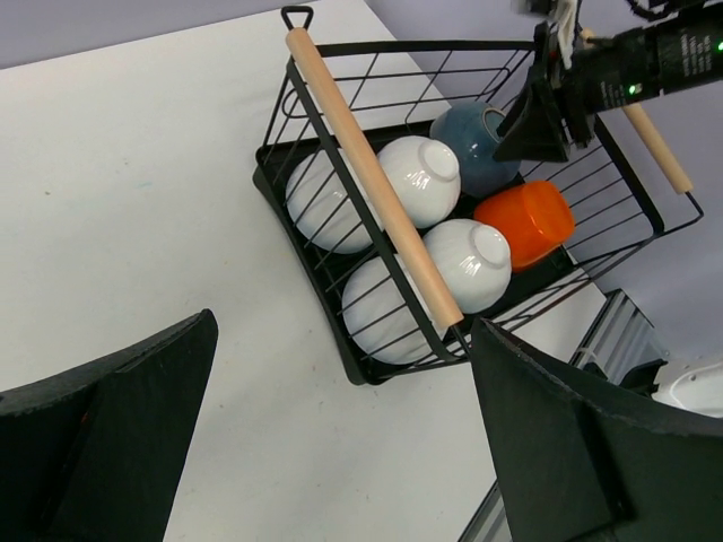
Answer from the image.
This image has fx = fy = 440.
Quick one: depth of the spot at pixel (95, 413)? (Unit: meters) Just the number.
0.082
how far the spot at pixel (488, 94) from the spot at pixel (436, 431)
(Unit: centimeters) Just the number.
51.5
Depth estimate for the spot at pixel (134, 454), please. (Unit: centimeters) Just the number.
9.7
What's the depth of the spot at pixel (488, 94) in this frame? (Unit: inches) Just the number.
27.4
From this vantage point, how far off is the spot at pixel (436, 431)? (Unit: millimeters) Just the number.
520
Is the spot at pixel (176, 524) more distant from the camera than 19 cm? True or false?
True.
